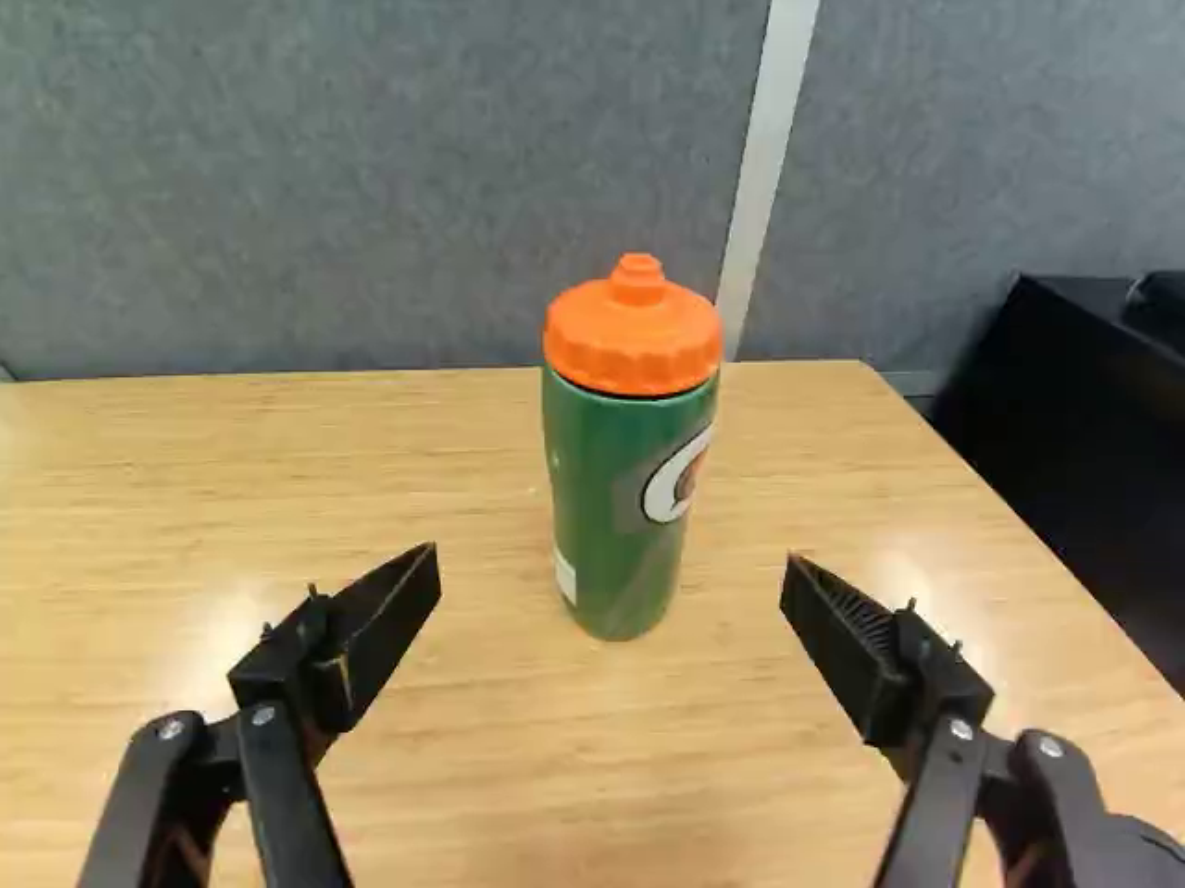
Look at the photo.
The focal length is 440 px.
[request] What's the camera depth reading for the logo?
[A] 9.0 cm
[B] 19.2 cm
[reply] B
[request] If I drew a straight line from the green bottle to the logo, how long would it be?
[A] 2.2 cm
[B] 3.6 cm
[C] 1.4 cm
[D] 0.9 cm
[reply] B
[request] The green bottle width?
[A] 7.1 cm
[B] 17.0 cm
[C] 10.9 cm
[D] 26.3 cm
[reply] A
